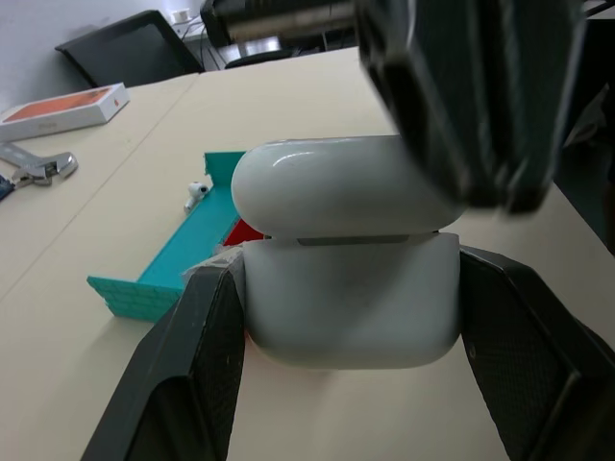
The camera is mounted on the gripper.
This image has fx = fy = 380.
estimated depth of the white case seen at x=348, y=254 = 82 millimeters
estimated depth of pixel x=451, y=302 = 81 millimeters
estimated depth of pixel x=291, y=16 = 94 millimeters
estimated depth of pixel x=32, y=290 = 299 millimeters
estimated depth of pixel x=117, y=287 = 220 millimeters
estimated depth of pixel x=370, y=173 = 72 millimeters
